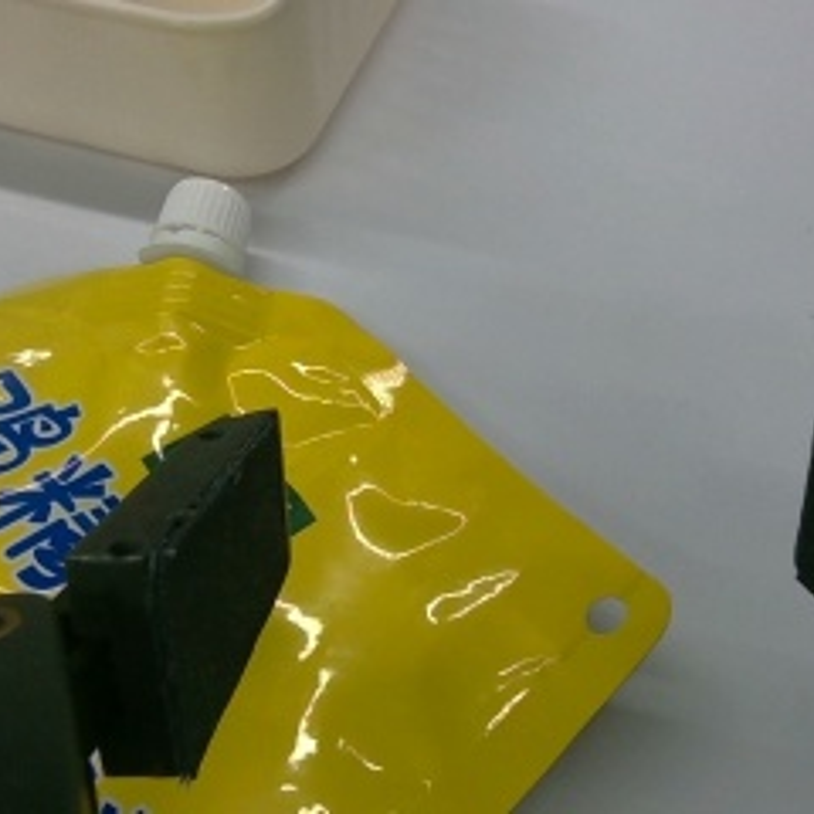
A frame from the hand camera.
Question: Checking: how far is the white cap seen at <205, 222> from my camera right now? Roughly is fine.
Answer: The depth is 16 centimetres.

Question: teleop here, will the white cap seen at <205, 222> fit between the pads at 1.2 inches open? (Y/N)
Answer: Y.

